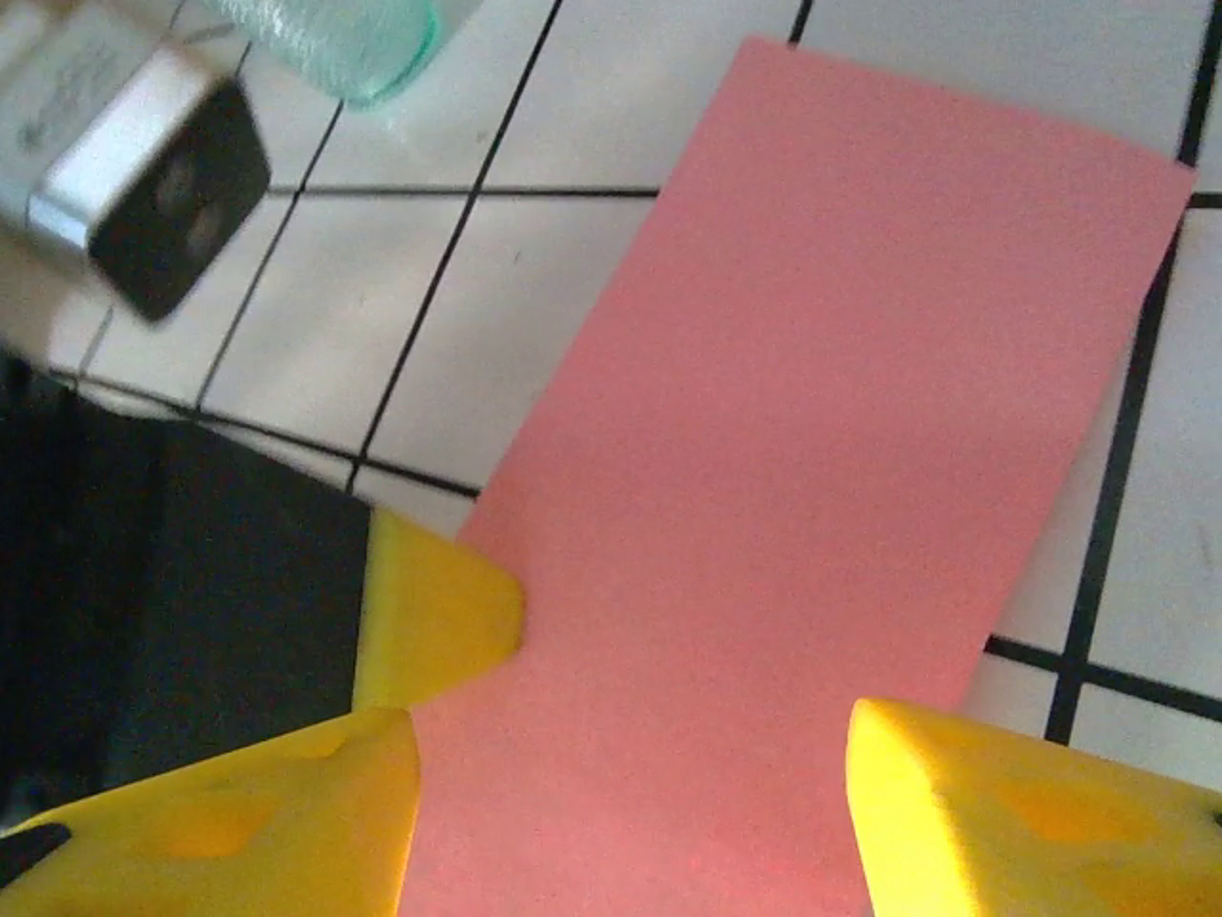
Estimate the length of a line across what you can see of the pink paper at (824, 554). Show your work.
Physical size ≈ 12.2 cm
Edges: (532, 417), (988, 632)
Size in the image = √((988 − 532)² + (632 − 417)²) = 504 px
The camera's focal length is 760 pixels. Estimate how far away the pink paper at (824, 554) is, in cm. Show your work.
Depth = focal length × physical size / size in the image = 760 × 12.2 / 504 = 18.4 cm
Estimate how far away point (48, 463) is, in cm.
11.1
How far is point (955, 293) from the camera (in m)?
0.170
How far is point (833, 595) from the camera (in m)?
0.160
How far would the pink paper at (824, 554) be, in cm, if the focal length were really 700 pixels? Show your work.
Depth = focal length × physical size / size in the image = 700 × 12.2 / 504 = 16.9 cm
